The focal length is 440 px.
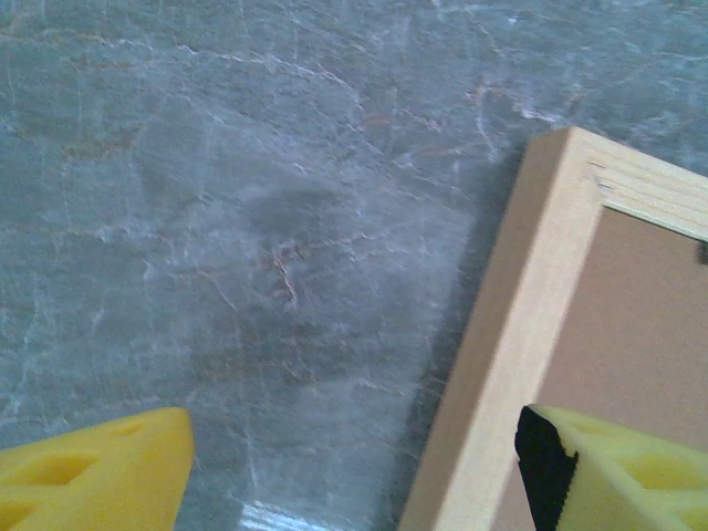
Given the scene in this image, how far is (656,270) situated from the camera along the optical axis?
16.5 centimetres

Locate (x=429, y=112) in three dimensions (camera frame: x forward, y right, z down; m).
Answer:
(0.148, 0.028, -0.053)

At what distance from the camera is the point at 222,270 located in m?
0.145

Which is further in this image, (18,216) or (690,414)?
(690,414)

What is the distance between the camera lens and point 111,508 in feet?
0.218

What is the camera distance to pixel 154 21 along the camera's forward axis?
135mm

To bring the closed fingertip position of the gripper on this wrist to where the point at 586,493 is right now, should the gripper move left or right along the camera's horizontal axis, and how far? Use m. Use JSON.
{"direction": "right", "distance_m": 0.035}

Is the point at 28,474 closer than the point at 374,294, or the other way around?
the point at 28,474

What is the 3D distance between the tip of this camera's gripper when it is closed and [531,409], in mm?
37

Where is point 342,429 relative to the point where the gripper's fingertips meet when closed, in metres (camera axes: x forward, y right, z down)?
(0.062, -0.003, 0.024)

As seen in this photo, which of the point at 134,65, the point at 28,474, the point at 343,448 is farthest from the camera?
the point at 343,448

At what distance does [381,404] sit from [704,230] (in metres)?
0.121

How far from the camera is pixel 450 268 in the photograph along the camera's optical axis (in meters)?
0.155

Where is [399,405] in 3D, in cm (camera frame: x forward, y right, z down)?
(15.8, 1.9, 5.0)

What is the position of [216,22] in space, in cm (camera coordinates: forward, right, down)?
(13.7, -4.2, -7.7)

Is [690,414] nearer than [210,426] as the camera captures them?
No

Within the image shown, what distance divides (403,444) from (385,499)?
0.073ft

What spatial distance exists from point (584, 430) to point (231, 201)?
11.6 centimetres

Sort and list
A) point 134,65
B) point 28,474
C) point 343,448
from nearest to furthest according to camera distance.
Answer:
1. point 28,474
2. point 134,65
3. point 343,448

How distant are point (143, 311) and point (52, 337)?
0.030 m

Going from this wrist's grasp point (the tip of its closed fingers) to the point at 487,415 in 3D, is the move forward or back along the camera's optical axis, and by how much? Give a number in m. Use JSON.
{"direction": "forward", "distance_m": 0.041}

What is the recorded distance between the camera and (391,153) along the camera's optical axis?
14.8 centimetres

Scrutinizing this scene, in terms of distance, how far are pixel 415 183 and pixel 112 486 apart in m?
0.120

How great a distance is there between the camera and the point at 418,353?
15.6 cm

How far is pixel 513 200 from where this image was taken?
150 millimetres

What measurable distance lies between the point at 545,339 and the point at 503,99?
0.083m

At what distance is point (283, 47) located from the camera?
14.0 cm
